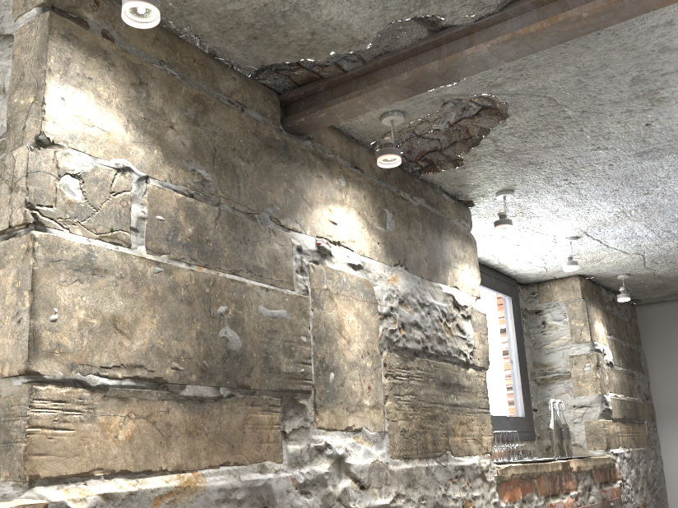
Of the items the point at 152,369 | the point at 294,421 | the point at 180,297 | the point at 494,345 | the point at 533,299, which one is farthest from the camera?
the point at 533,299

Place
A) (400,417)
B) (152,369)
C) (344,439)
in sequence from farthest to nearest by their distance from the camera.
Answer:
(400,417)
(344,439)
(152,369)

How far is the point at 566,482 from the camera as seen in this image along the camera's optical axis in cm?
345

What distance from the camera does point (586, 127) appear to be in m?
2.45

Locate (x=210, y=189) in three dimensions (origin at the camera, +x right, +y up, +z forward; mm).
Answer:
(-314, 157, 1780)

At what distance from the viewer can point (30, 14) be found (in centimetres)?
152

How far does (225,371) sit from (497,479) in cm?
154

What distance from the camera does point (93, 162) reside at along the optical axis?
1.50 m

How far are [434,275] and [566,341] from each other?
6.69 ft

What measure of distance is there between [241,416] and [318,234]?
63 cm

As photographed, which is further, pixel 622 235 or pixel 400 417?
pixel 622 235

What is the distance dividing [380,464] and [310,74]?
1152mm

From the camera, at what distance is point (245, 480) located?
65.4 inches

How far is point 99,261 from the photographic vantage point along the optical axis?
1452 millimetres

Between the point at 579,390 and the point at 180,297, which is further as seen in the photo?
the point at 579,390

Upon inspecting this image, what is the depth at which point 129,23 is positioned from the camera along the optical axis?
1.48 metres

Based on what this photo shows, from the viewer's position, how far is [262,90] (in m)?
2.05

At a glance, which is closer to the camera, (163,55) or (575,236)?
(163,55)

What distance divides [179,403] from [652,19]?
4.86 ft

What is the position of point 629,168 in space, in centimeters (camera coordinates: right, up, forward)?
(112, 33, 282)

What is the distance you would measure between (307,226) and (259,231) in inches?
8.7

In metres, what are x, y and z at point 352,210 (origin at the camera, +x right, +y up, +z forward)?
(0.04, 0.14, 2.33)

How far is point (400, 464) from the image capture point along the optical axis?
226 centimetres
